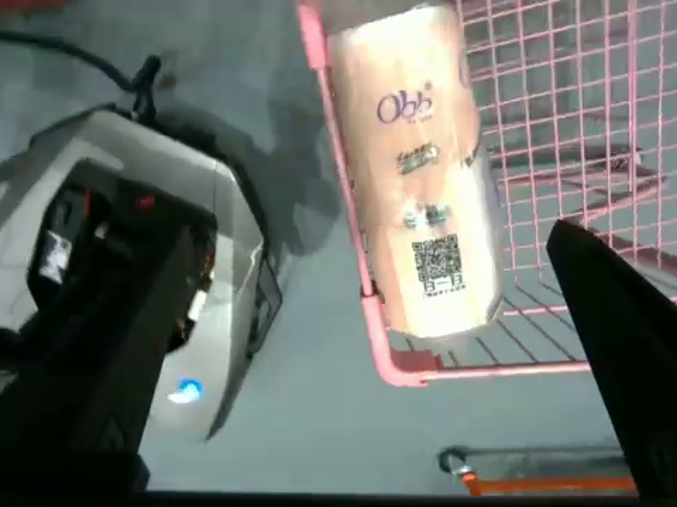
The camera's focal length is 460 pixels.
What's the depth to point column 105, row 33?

Roughly 93.0 cm from the viewpoint.

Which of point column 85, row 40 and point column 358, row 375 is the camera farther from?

Point column 358, row 375 is deeper.

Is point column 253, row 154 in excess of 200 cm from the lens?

No

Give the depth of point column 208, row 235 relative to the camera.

Approximately 82.3 cm.

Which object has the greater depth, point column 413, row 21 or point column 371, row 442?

Point column 371, row 442 lies farther out.

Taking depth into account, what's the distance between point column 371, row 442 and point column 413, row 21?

It comes to 124.9 cm.

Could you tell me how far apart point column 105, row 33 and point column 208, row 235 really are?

The distance is about 49.2 cm.

